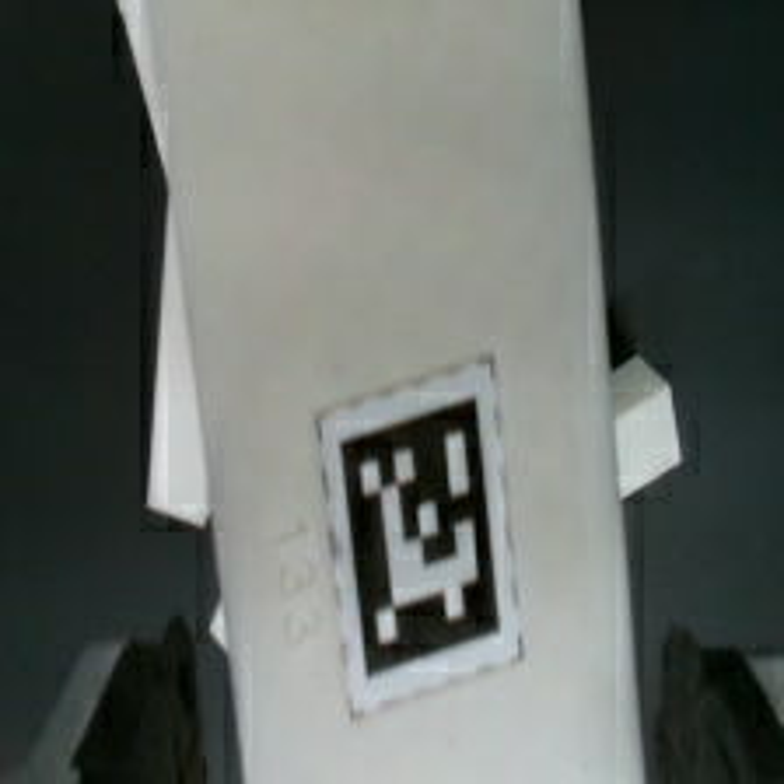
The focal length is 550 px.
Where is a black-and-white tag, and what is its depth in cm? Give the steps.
Position in the image: (414, 484)
Edges: (336, 547), (506, 527)
Size in the image = sqrt((506 - 336)^2 + (547 - 527)^2) = 171 px
Real size ≈ 2.5 cm
Depth = focal length * real size / size in the image = 550 * 2.5 / 171 = 8.0 cm
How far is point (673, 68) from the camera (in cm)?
24.1
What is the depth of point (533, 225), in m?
0.078
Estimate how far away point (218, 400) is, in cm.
7.8
